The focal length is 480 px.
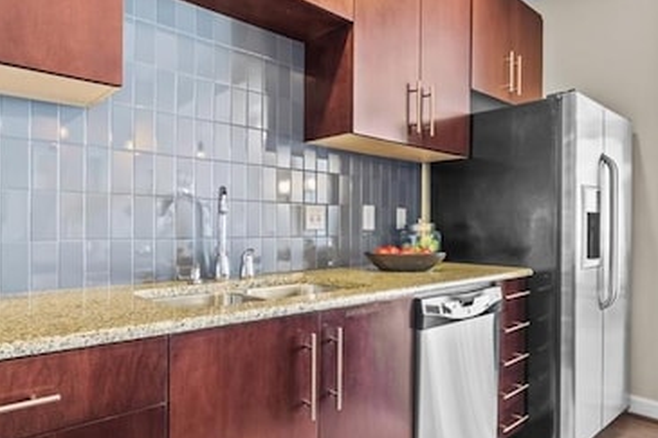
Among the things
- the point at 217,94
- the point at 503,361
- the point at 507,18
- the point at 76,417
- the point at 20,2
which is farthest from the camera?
the point at 507,18

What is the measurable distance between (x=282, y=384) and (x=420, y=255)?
1.03m

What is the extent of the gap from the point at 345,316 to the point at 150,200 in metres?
0.79

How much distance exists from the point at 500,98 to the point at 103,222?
2.18 metres

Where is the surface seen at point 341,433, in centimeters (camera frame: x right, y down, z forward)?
(4, 66, 144)

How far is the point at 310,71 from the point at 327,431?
1.46 metres

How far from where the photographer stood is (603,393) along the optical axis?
252 centimetres

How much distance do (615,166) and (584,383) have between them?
1161 millimetres

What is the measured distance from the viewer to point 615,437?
255cm

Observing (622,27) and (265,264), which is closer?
(265,264)

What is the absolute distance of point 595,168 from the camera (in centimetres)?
246

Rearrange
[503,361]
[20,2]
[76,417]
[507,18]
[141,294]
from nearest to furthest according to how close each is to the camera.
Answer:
1. [76,417]
2. [20,2]
3. [141,294]
4. [503,361]
5. [507,18]

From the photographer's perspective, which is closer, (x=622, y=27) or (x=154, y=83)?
(x=154, y=83)

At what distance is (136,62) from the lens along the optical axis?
1.62 meters

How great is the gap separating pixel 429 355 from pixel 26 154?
1474 millimetres

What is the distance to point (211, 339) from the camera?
1.12 meters

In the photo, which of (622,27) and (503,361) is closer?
(503,361)

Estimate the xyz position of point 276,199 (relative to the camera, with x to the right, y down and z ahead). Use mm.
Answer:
(-227, -81, 2042)

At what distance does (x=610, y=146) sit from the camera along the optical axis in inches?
102

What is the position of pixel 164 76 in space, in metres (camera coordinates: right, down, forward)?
(-0.59, -0.50, 1.70)

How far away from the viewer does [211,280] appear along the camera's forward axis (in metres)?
1.78

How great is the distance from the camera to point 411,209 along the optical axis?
8.94 feet

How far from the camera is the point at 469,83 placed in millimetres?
2502
